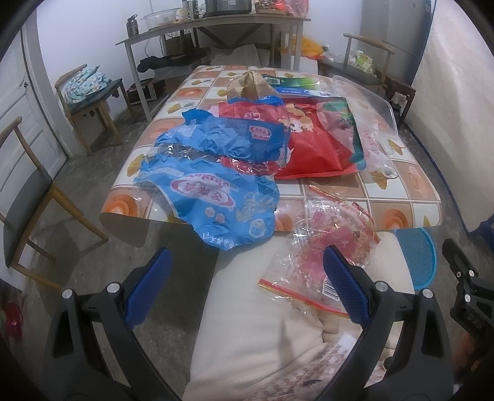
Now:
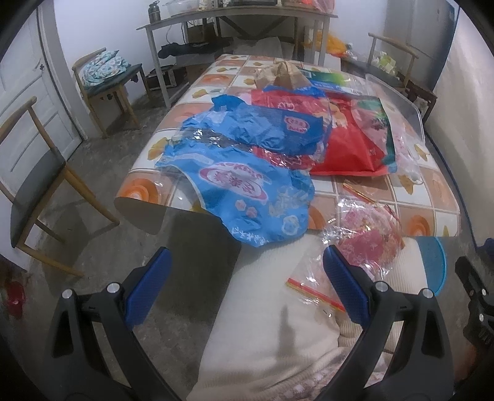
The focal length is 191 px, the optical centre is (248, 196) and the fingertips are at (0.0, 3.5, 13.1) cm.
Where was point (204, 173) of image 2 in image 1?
[176, 185]
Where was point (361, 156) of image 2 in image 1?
[328, 157]
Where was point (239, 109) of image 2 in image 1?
[207, 122]
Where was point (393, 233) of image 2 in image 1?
[366, 229]
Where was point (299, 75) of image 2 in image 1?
[264, 84]
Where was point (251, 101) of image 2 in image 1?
[218, 114]
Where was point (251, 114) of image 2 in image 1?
[218, 126]
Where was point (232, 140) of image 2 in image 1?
[201, 152]
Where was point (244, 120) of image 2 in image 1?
[212, 132]
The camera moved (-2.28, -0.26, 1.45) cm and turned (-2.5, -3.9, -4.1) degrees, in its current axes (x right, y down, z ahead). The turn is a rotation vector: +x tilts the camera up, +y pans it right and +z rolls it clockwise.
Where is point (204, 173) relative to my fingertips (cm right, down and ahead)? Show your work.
Same point in image 1: (176, 185)
Lens distortion: too large to triangulate
Depth by eye: about 21.6 cm
Right of the camera = (x - centre x) * depth / focal length = (204 - 248) * 21.6 / 191 = -5.0 cm
Down from the camera = (y - centre y) * depth / focal length = (173 - 196) * 21.6 / 191 = -2.6 cm
From the fingertips = (right, down, depth) - fingertips = (-5.0, -2.6, 21.6) - (0.0, 3.5, 13.1) = (-5.0, -6.1, 8.5) cm
Between the fingers? no
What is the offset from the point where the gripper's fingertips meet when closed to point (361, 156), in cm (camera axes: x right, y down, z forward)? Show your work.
Same point in image 1: (328, 157)
Lens distortion: too large to triangulate
Depth by eye: about 22.8 cm
Right of the camera: about 15.9 cm
Down from the camera: about -5.5 cm
From the fingertips = (right, down, depth) - fingertips = (15.9, -5.5, 22.8) - (0.0, 3.5, 13.1) = (15.9, -9.0, 9.7) cm
Between the fingers? no
